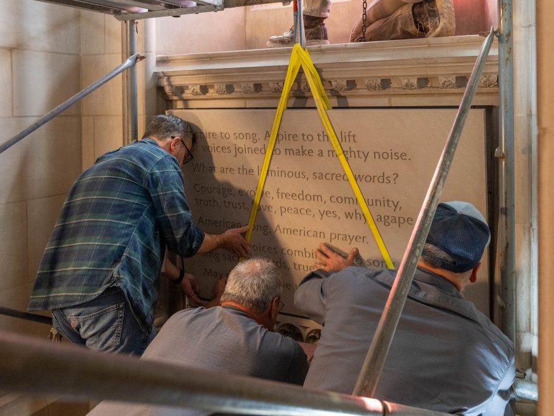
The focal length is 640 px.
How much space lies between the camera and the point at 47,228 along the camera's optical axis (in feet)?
11.6

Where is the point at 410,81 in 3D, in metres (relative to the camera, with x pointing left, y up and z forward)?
(-0.55, 0.52, 2.67)

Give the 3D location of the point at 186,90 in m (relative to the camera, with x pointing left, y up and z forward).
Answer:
(0.47, 0.62, 3.36)

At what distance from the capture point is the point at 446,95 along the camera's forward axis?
2643mm

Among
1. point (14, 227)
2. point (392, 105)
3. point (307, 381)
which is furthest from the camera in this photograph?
point (14, 227)

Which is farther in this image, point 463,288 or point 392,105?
point 392,105

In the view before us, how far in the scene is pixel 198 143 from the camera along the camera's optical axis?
3.32 m

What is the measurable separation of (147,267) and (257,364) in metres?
1.00

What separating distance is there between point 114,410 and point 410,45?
5.90ft

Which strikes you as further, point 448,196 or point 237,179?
point 237,179

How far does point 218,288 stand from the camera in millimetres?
3272

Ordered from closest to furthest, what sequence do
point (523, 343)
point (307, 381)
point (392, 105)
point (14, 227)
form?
point (307, 381)
point (523, 343)
point (392, 105)
point (14, 227)

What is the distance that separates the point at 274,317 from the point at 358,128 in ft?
2.93

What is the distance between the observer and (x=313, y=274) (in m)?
2.48

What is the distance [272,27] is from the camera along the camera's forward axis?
13.3 ft

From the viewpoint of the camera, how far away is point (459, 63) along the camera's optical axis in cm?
254

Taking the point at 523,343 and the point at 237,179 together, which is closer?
the point at 523,343

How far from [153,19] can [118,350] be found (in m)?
1.73

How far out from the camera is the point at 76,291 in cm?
275

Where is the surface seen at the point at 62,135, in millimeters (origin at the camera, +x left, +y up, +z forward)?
(1187, 403, 3553)

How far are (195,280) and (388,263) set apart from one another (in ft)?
3.76

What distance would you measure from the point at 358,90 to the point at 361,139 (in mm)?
227

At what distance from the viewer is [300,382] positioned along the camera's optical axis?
224 centimetres
